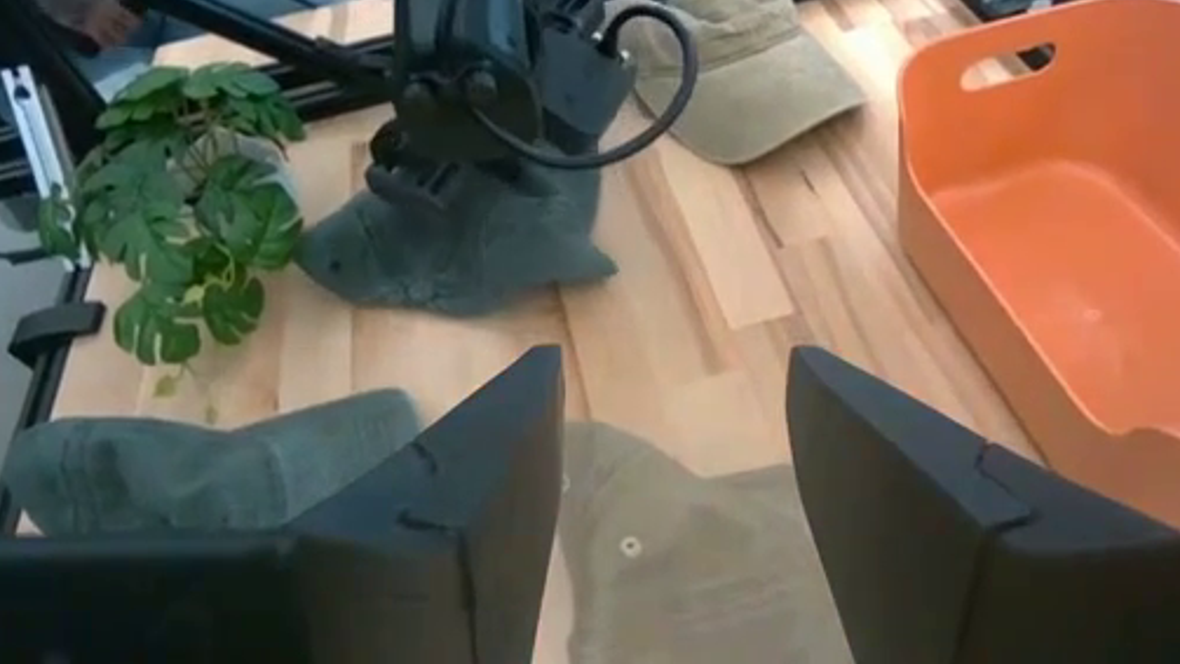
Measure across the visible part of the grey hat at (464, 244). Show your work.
True span ≈ 19.4 cm
Opposite edges: (306, 273), (594, 221)
Span in the image = √((594 - 306)² + (273 - 221)²) = 293 px
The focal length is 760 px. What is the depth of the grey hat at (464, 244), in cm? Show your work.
Distance from the camera = focal length · true span / span in the image = 760 · 19.4 / 293 = 50.3 cm
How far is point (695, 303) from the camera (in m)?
0.475
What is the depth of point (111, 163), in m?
0.461
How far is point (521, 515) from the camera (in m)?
0.075
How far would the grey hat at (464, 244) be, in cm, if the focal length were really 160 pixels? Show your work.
Distance from the camera = focal length · true span / span in the image = 160 · 19.4 / 293 = 10.6 cm
